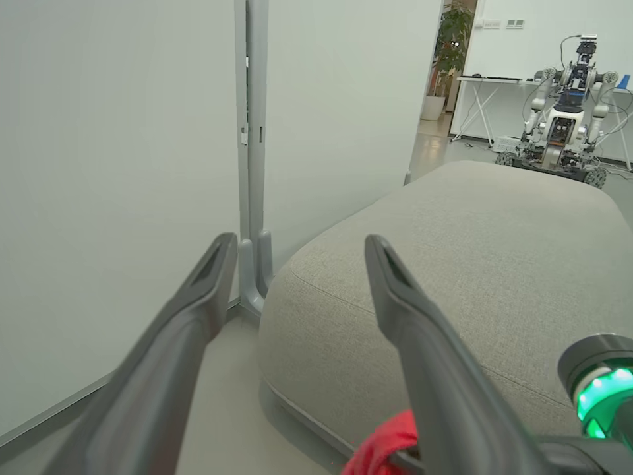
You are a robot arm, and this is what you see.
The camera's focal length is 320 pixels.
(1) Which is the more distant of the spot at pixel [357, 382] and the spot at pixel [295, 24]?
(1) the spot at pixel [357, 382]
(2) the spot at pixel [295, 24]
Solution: (2)
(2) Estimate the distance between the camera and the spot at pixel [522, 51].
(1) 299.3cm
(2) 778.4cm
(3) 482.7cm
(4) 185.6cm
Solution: (1)
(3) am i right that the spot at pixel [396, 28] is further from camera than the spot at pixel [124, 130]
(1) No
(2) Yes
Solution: (2)
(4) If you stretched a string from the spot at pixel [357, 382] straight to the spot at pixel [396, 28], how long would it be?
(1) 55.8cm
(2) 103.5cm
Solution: (2)
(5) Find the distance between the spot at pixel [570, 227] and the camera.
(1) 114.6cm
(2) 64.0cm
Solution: (2)
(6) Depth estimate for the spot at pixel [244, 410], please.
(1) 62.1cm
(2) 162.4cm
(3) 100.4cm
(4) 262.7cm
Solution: (1)
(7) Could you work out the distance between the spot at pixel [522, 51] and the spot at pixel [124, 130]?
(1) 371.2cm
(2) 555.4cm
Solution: (1)
